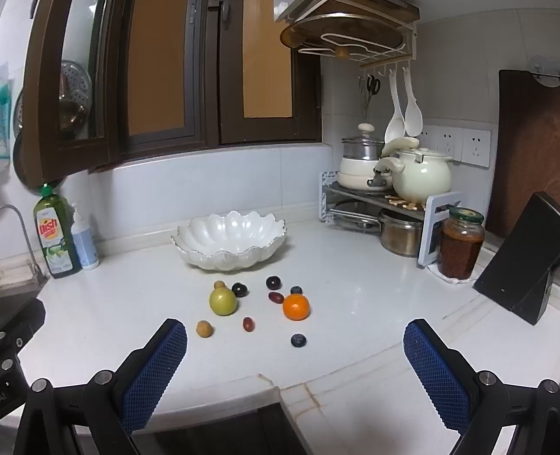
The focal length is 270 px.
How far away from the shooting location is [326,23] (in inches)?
18.61

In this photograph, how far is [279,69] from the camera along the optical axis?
80.1 cm

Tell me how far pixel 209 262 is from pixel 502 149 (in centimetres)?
69.1

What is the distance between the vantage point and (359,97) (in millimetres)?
824

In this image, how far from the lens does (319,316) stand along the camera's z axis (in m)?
0.424

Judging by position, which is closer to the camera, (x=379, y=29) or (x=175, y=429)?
(x=175, y=429)

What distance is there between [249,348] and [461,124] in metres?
0.699

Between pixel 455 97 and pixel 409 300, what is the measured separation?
535mm

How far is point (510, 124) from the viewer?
381mm

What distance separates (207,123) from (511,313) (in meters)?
0.925

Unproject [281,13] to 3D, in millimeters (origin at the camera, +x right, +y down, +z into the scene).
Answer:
(-7, -625, 595)

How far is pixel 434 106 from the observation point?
597mm

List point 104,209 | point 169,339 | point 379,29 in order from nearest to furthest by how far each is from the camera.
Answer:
point 169,339 → point 379,29 → point 104,209

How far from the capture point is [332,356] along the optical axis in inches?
13.20

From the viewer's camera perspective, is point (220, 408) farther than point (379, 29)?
No

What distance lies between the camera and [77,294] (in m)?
0.483

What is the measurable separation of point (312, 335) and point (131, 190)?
0.625 m

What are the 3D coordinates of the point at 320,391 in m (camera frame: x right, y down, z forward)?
(0.048, 0.200, 0.281)

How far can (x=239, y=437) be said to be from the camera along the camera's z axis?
0.277 metres

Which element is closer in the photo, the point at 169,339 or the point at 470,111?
the point at 169,339

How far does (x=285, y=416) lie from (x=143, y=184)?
0.679 meters

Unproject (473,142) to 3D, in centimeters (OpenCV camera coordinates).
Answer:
(47.3, -22.0, 50.9)

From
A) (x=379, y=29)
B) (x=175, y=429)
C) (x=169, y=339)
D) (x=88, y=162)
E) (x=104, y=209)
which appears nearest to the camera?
(x=169, y=339)
